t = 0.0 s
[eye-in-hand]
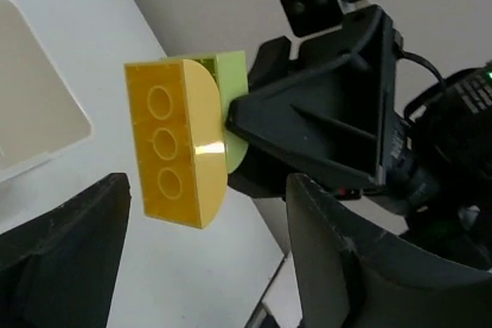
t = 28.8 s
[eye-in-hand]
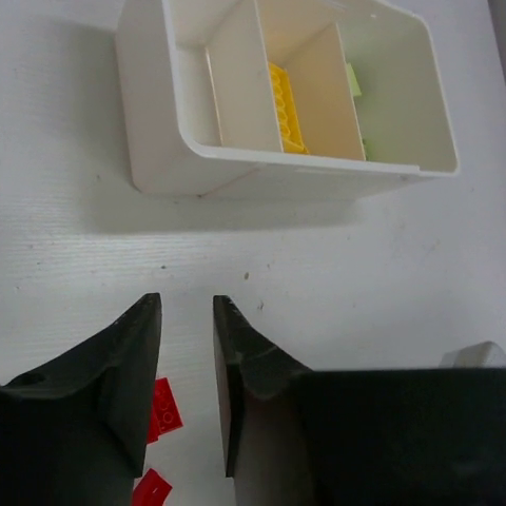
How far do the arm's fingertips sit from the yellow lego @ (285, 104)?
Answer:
9.7 in
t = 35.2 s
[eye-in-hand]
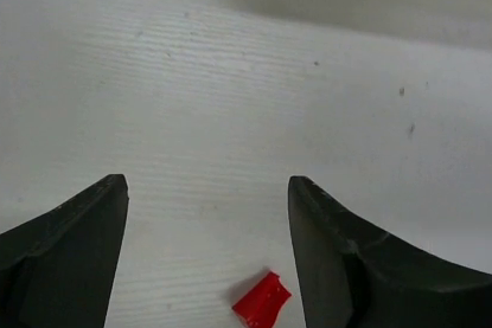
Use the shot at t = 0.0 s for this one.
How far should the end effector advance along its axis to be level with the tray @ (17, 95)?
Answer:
7.6 in
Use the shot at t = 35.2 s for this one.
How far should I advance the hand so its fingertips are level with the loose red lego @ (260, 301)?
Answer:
0.3 in
